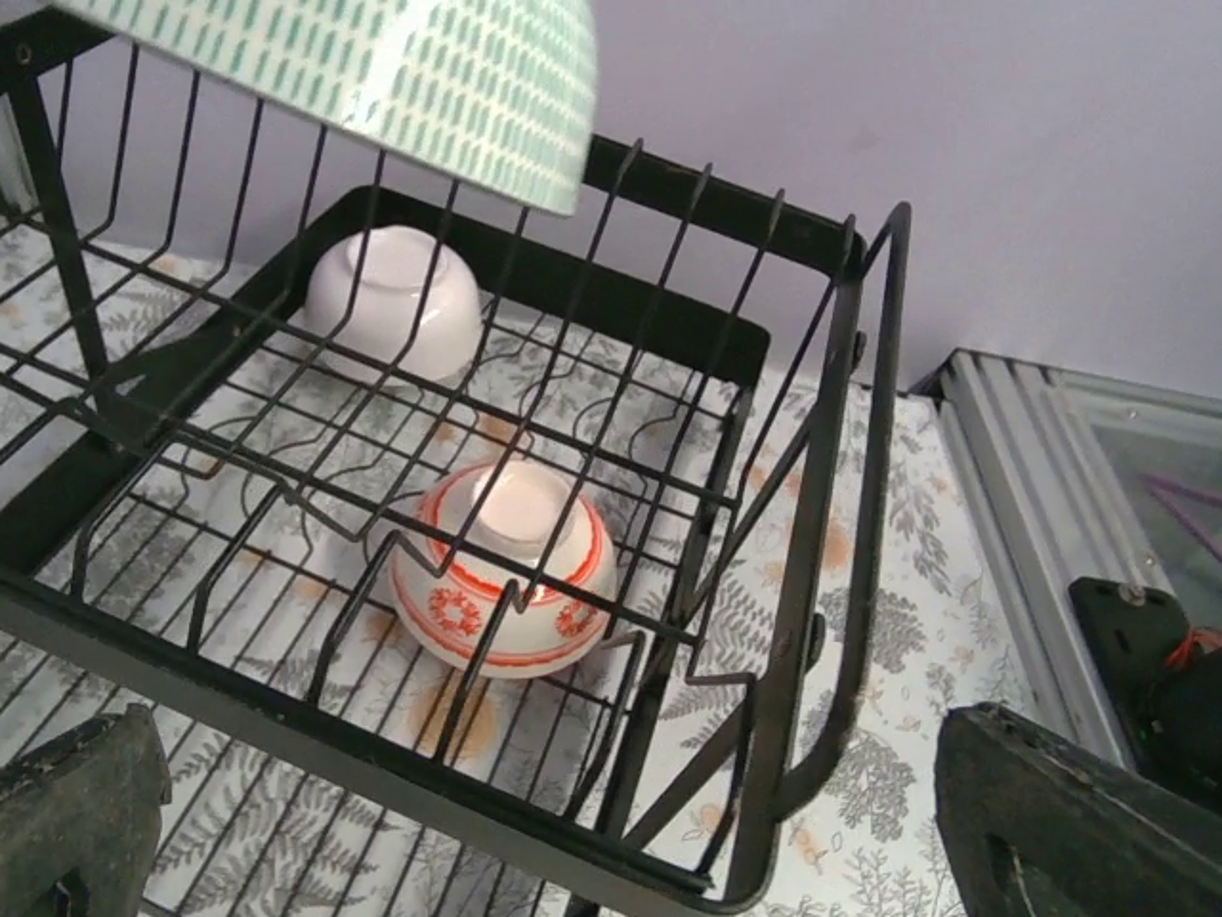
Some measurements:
Find the depth of the pale mint-green bowl at (455, 81). Answer in a sentence.

From the viewpoint of this photo, the pale mint-green bowl at (455, 81) is 4.2 inches away.

Give your best guess for how wide the white bowl at (375, 323) is. Answer in a sentence.

The span of the white bowl at (375, 323) from edge to edge is 4.0 inches.

Estimate the distance that separates the white bowl at (375, 323) and the pale mint-green bowl at (455, 81). Answer in a sentence.

The Euclidean distance from the white bowl at (375, 323) to the pale mint-green bowl at (455, 81) measures 14.4 inches.

